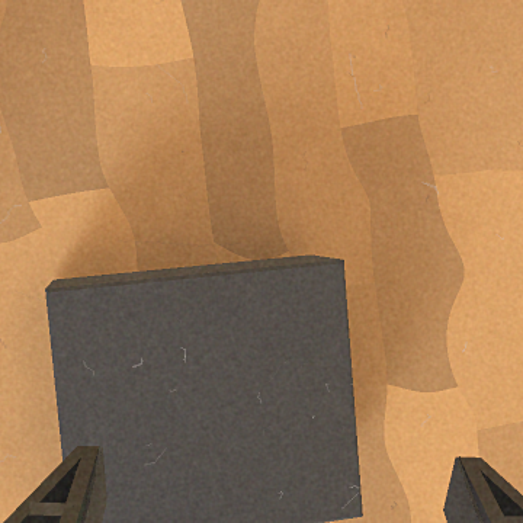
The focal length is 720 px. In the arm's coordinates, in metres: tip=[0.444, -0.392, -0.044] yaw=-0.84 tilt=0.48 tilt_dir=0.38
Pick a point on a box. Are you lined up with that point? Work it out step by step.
Box: at (212, 390)
Going straight down, the gripper lands at: (242, 428)
Error right in the picture ≈ -0.007 m
Error up in the picture ≈ 0.009 m
Picture right, in the arm's axes = (cos(yaw), sin(yaw)) = (cos(-0.84), sin(-0.84)) = (0.667, -0.745)
Picture up, in the arm's axes = (-sin(yaw), cos(yaw)) = (0.745, 0.667)
Move = error right × picture right + error up × picture up = -0.007 × (0.667, -0.745) + 0.009 × (0.745, 0.667) = (0.002, 0.011) m
New position = tip + move = (0.444, -0.392) + (0.002, 0.011) = (0.446, -0.381) m
Distance to move = √(0.002² + 0.011²) = 0.011 m
Lined up (within 0.02 m)? 0.011 < 0.02, so yes
